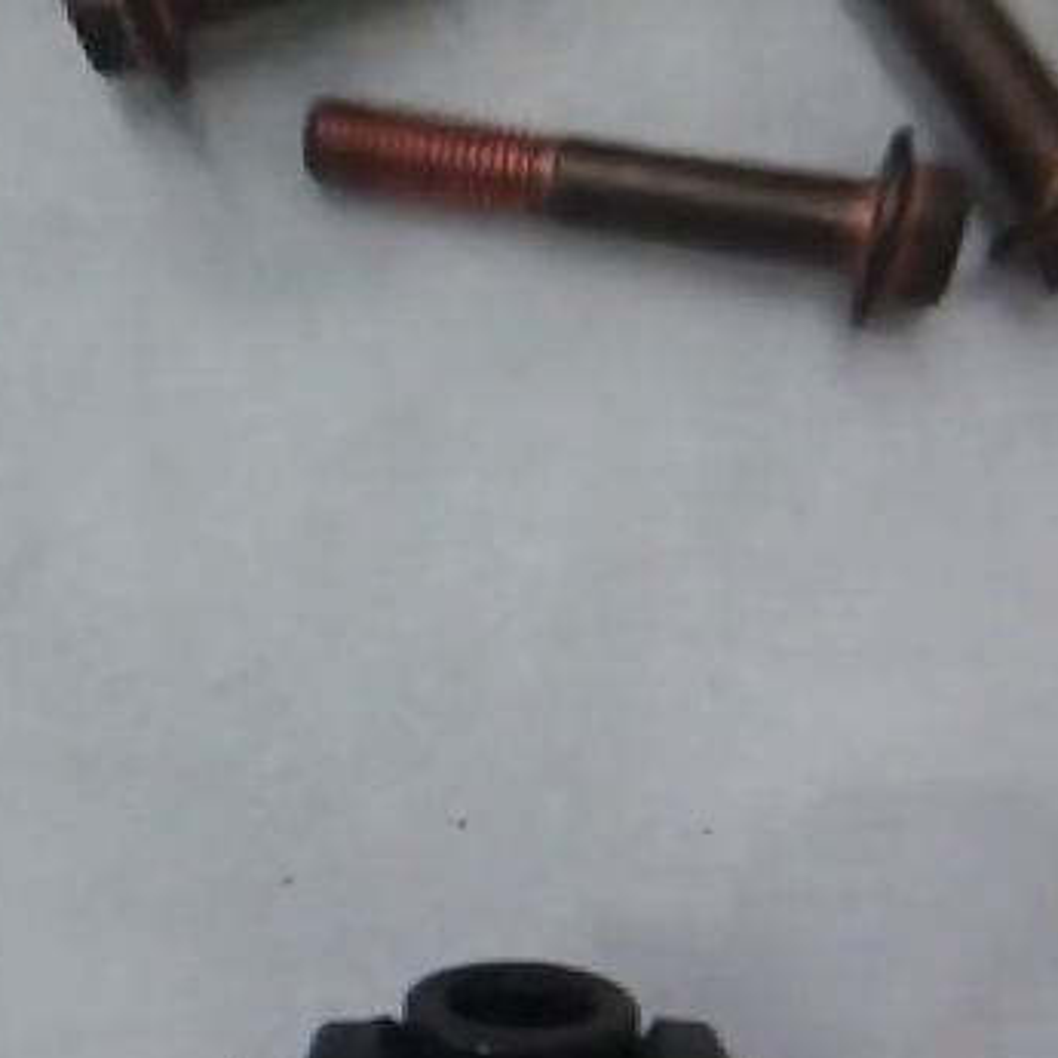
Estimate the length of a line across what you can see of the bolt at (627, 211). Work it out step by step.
Actual size ≈ 6.1 cm
Edge pixels: (405, 198), (962, 231)
Size in pixels = √((962 - 405)² + (231 - 198)²) = 558 px
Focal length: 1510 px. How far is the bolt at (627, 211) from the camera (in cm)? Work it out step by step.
Depth = focal length × actual size / size in pixels = 1510 × 6.1 / 558 = 16.5 cm
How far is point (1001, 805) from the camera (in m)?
0.187
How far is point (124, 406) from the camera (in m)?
0.184
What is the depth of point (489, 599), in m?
0.187
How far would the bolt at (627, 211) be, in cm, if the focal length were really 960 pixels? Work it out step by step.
Depth = focal length × actual size / size in pixels = 960 × 6.1 / 558 = 10.5 cm
